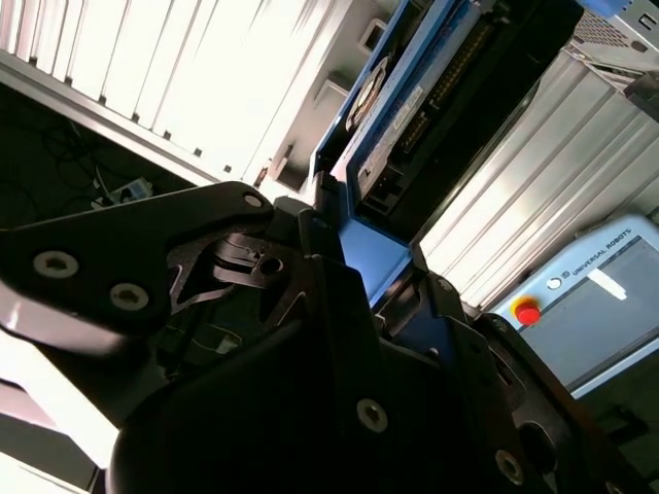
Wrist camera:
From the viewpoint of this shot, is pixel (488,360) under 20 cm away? Yep
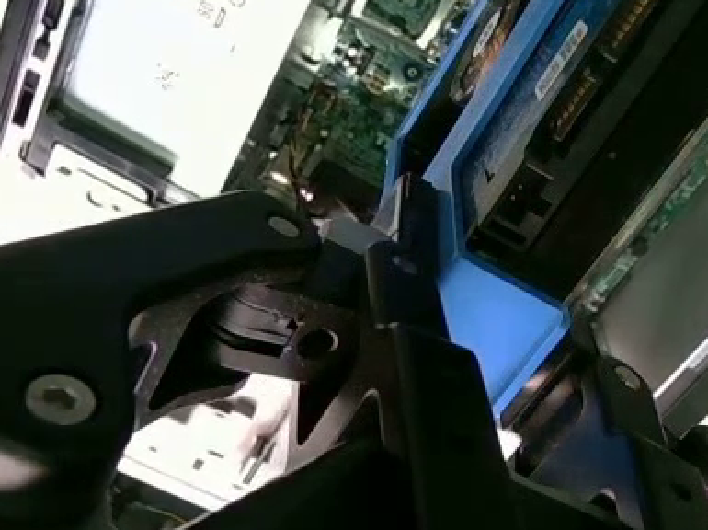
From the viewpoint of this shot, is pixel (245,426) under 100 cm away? Yep
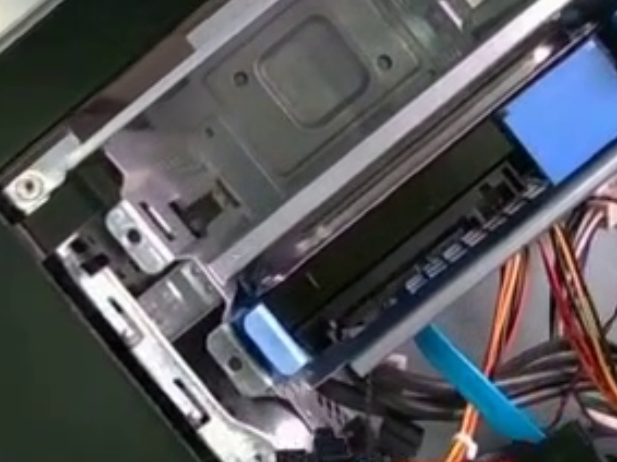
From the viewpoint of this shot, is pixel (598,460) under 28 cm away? Yep
